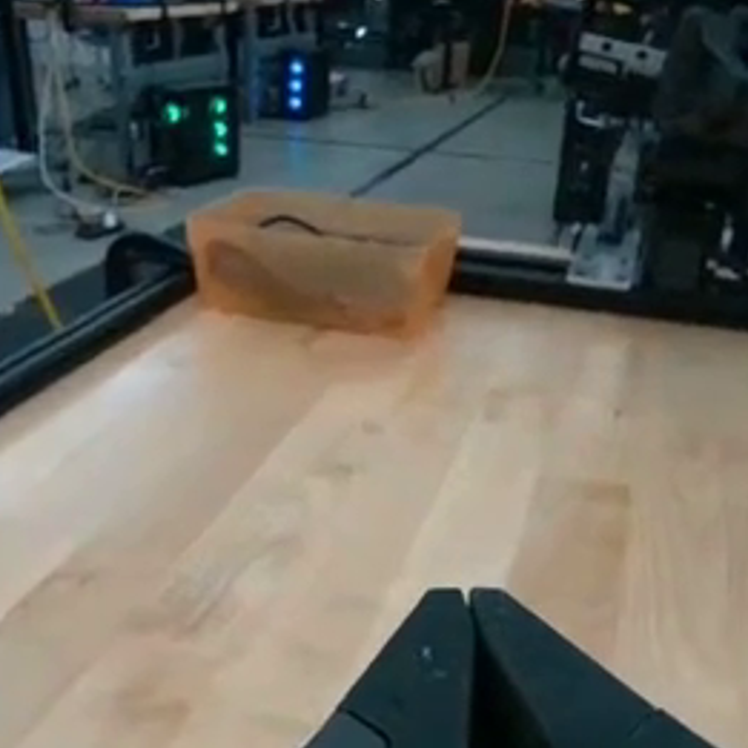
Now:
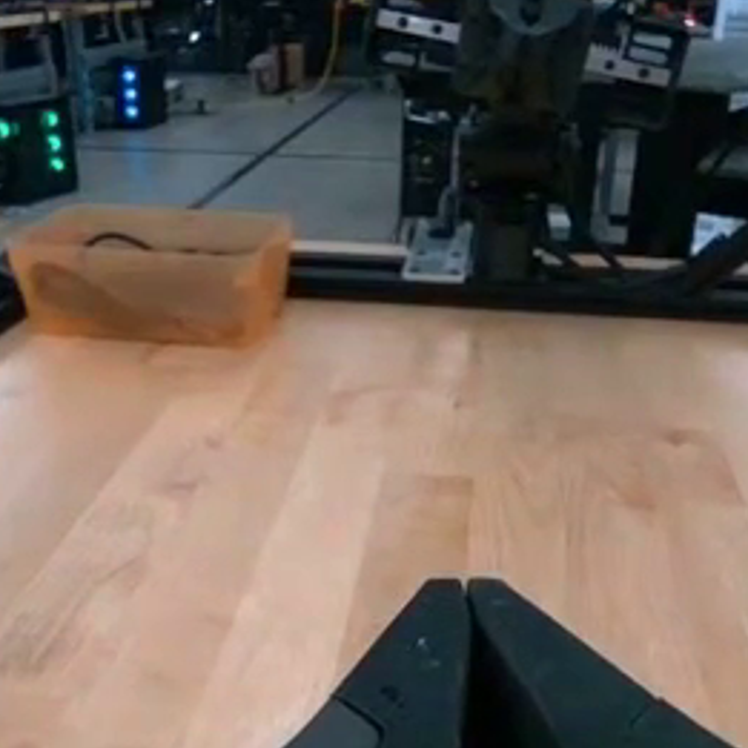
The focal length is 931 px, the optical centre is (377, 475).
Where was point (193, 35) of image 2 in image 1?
[360, 30]
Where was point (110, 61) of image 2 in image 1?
[279, 52]
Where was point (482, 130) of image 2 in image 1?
[664, 138]
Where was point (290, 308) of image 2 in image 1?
[452, 302]
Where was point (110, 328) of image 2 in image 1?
[274, 309]
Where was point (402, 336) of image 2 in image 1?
[563, 339]
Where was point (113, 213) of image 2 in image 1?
[286, 197]
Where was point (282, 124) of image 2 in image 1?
[441, 122]
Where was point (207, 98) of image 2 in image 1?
[369, 93]
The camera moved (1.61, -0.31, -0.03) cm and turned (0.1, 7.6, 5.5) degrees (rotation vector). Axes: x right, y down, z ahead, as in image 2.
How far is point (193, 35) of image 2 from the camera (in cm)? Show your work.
Match in image 1: (360, 30)
Lens distortion: small
With the camera's turn undone = (360, 30) rotated by (-0.1, -7.6, -5.5) degrees = (192, 35)
Shift in x = 192 - 193 = -1 px, too small to triangulate
Depth by eye ≈ 635.1 cm
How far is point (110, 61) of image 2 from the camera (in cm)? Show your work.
Match in image 1: (279, 52)
Lens distortion: small
With the camera's turn undone = (279, 52) rotated by (-0.1, -7.6, -5.5) degrees = (110, 61)
Shift in x = 110 - 110 = 0 px, too small to triangulate
Depth by eye ≈ 578.0 cm
